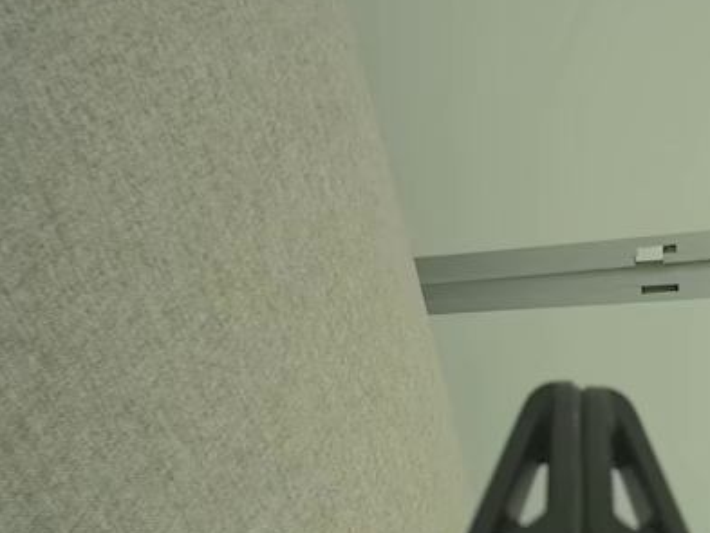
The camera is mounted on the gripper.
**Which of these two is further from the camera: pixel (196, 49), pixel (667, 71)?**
Pixel (667, 71)

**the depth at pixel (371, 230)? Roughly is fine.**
36 centimeters

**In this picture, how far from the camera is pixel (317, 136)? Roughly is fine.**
32 centimeters

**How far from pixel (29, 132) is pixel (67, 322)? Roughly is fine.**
4 centimeters

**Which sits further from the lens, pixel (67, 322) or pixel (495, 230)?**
Pixel (495, 230)

